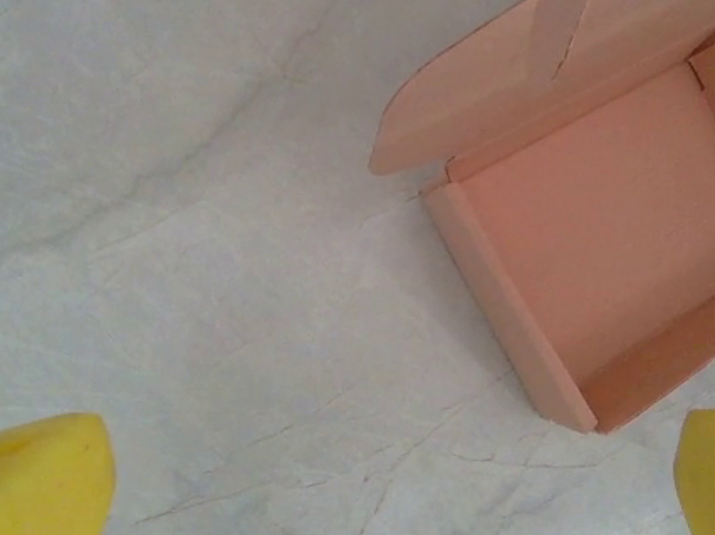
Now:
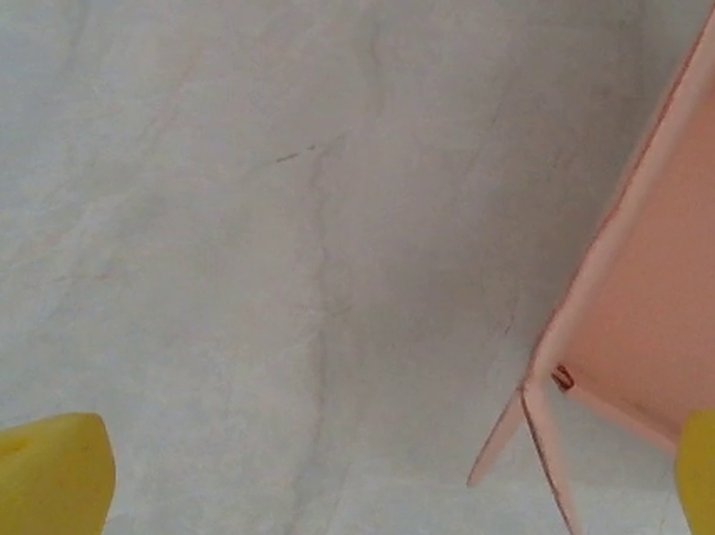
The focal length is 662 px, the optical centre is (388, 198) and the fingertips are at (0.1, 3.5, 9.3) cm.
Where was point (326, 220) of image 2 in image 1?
[338, 5]
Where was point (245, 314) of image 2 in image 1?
[214, 19]
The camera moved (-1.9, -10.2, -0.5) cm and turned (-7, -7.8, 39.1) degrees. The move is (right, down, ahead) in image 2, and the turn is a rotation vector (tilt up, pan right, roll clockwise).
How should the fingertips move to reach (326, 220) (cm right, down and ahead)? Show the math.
In image 1: (338, 5)
Lens distortion: small
With the camera's turn undone = (338, 5) rotated by (7, 7.8, -39.1) degrees = (281, -29)
Shift in y = -29 - 220 = -249 px
Pixels from centre = -29 - 198 = -227 px
Depth = (focal length × move down - pixels from centre × move ahead) / shift = (662 × (-10.2) - (-227) × (-0.5)) / (-249) = (-6752.4 - 113.5) / (-249) = -6865.9 / (-249) = 27.6 cm
Right of the camera = (x - centre x) × depth / focal length = (326 - 388) × 27.6 / 662 = -2.6 cm
Down from the camera = (y - centre y) × depth / focal length = (220 - 198) × 27.6 / 662 = 0.9 cm
From the fingertips = (right, down, depth) - fingertips = (-2.6, 0.9, 27.6) - (0.1, 3.5, 9.3) = (-2.7, -2.6, 18.3) cm
Between the fingers? no
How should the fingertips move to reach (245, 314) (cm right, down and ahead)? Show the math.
In image 1: (214, 19)
Lens distortion: small
With the camera's turn undone = (214, 19) rotated by (7, 7.8, -39.1) degrees = (199, 65)
Shift in y = 65 - 314 = -249 px
Pixels from centre = 65 - 198 = -133 px
Depth = (focal length × move down - pixels from centre × move ahead) / shift = (662 × (-10.2) - (-133) × (-0.5)) / (-249) = (-6752.4 - 66.5) / (-249) = -6818.9 / (-249) = 27.4 cm
Right of the camera = (x - centre x) × depth / focal length = (245 - 388) × 27.4 / 662 = -5.9 cm
Down from the camera = (y - centre y) × depth / focal length = (314 - 198) × 27.4 / 662 = 4.8 cm
From the fingertips = (right, down, depth) - fingertips = (-5.9, 4.8, 27.4) - (0.1, 3.5, 9.3) = (-6.0, 1.3, 18.1) cm
Between the fingers? no
